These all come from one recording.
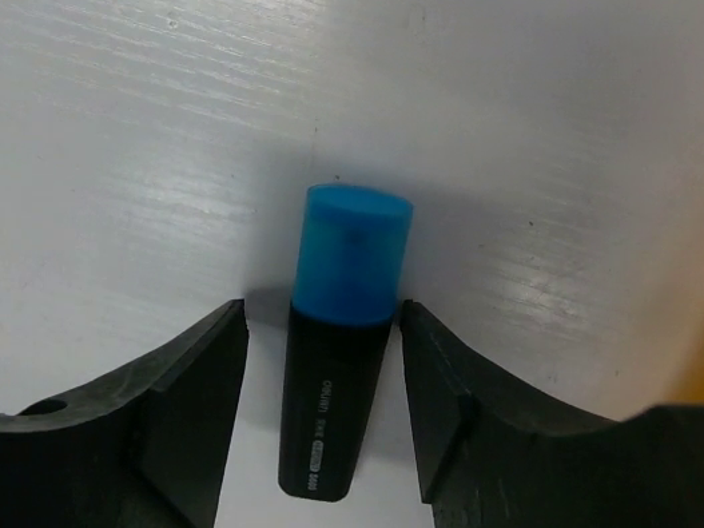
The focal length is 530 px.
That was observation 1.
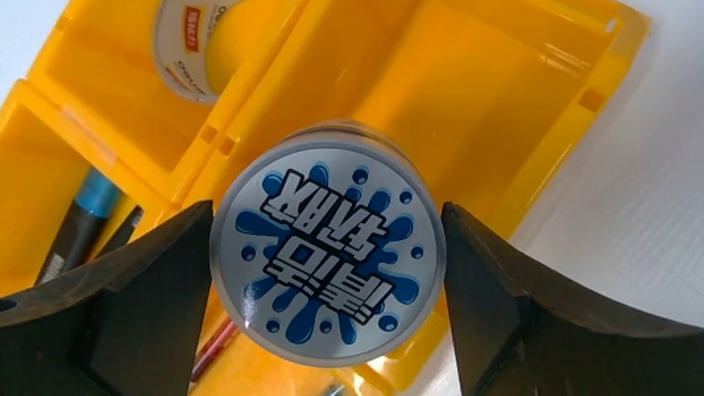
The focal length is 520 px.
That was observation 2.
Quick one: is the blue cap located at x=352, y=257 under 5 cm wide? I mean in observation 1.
Yes

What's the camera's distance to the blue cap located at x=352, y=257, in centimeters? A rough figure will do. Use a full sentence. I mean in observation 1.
The blue cap located at x=352, y=257 lies at roughly 12 cm from the camera.

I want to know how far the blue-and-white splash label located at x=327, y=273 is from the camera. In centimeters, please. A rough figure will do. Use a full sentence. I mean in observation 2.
Looking through the camera, the blue-and-white splash label located at x=327, y=273 is about 13 cm away.

